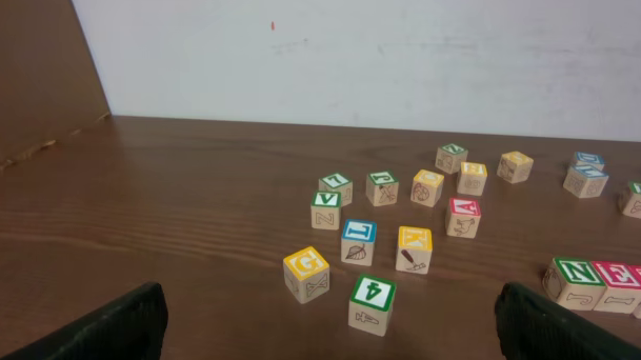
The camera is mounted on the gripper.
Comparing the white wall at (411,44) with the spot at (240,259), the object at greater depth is the white wall at (411,44).
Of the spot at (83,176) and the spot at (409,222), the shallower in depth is the spot at (409,222).
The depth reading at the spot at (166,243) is 360 mm.
